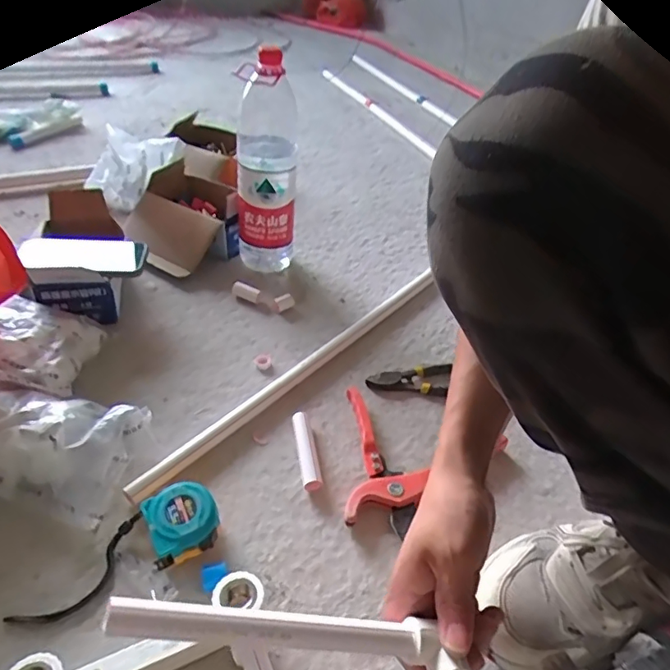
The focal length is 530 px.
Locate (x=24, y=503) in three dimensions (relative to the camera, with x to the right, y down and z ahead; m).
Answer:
(-0.298, 0.162, 0.511)

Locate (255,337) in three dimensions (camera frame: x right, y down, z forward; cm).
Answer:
(-11.1, 0.4, 74.6)

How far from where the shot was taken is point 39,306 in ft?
2.160

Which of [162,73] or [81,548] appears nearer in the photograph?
[81,548]

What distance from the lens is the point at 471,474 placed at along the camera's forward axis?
16.31 inches

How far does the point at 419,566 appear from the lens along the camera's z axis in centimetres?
38.5

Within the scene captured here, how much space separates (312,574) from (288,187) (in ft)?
1.767

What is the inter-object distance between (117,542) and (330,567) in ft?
0.656

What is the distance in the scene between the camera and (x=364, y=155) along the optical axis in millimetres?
1305

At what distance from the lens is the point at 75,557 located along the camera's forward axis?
487 mm

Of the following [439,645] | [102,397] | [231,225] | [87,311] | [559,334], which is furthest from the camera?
[231,225]

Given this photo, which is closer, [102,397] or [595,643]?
[595,643]

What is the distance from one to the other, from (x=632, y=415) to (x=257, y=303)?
2.045 ft

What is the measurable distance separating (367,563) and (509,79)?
43.3 cm

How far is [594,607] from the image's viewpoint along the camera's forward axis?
42.4 cm

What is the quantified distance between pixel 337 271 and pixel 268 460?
1.325 feet

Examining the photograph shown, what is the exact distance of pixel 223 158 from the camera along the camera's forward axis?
1.086 meters

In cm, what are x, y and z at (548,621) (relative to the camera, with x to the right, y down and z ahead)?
(17.2, 23.1, 42.8)

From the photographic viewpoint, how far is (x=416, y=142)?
4.571 feet

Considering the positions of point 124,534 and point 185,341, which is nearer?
point 124,534

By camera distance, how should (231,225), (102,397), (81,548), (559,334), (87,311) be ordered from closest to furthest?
(559,334), (81,548), (102,397), (87,311), (231,225)

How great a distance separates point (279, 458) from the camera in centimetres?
59.4

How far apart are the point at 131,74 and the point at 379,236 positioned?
41.79 inches
